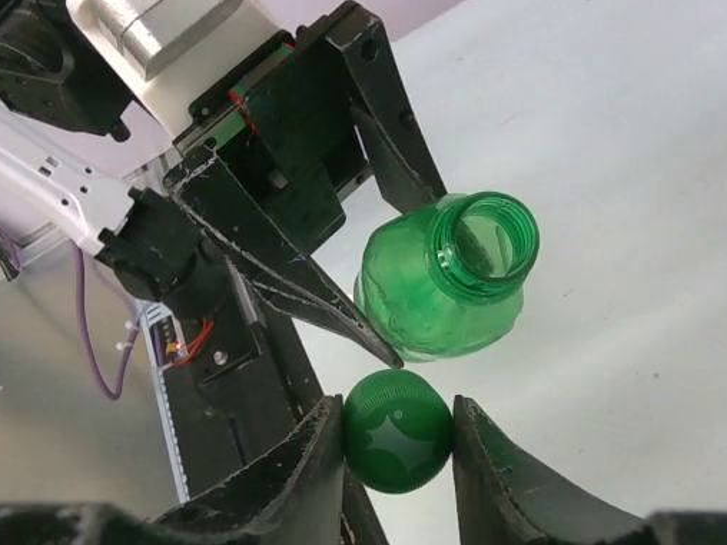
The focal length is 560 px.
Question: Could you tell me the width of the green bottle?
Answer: 2.2in

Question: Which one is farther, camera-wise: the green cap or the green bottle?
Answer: The green bottle

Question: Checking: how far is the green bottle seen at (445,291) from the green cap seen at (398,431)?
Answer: 2.1in

